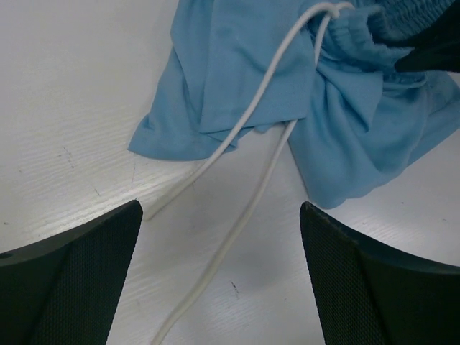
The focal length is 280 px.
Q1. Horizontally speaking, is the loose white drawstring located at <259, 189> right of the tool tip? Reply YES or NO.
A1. YES.

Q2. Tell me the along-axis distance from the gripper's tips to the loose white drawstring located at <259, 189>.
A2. About 7.7cm, forward only.

